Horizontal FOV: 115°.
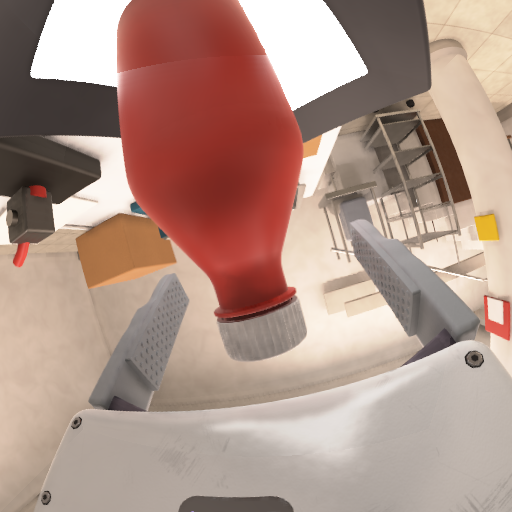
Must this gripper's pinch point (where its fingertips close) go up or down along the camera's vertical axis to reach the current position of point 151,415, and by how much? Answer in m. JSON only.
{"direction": "down", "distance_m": 0.032}

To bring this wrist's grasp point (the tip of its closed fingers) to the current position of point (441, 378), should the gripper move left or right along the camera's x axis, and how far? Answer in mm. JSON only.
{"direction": "right", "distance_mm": 29}

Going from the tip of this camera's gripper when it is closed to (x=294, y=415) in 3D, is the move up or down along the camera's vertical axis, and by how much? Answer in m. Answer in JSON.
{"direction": "down", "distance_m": 0.024}

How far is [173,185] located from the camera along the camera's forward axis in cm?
7.1

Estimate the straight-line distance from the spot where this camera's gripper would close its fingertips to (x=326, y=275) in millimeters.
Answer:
3802

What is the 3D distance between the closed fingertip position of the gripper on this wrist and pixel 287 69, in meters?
0.167

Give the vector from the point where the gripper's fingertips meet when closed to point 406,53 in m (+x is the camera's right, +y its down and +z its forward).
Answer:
(0.143, -0.204, 0.017)

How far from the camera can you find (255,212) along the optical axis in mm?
79

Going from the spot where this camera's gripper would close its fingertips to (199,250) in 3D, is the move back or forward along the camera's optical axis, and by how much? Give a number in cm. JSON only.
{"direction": "back", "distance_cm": 6.1}

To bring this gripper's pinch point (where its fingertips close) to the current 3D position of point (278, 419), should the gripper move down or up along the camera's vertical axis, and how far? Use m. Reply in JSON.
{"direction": "down", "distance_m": 0.024}

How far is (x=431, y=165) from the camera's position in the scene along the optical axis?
8.366 ft

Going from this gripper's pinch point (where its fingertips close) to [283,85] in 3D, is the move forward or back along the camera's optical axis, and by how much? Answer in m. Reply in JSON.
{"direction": "forward", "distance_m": 0.052}

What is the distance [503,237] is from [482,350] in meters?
1.896

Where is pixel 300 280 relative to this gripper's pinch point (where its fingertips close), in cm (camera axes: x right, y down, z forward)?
(67.3, 36.8, 369.3)

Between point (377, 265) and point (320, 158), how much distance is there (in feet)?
2.409

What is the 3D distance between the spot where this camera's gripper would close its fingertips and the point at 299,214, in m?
3.769

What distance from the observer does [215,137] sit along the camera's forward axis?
0.215ft

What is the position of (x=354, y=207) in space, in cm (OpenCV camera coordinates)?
(98.8, -48.6, 240.2)

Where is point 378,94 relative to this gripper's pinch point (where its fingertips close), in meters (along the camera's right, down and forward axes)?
(0.147, -0.205, 0.101)
